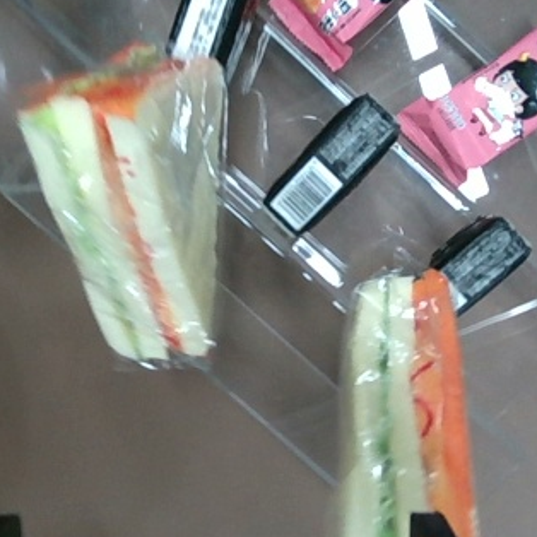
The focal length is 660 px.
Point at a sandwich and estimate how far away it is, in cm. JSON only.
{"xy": [125, 137], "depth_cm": 21.5}
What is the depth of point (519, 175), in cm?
44.9
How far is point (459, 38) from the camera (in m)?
0.438
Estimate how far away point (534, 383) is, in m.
0.473
